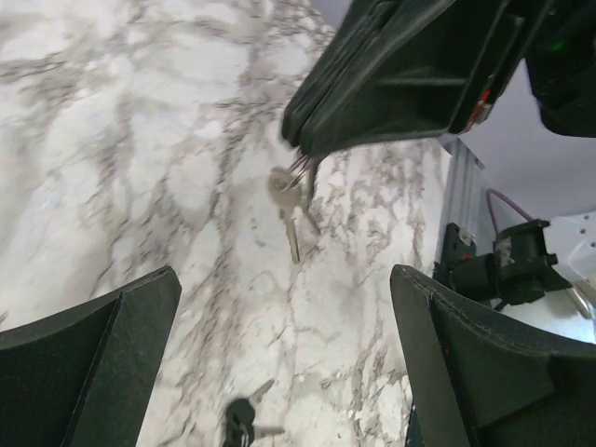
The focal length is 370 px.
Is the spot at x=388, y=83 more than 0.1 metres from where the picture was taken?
Yes.
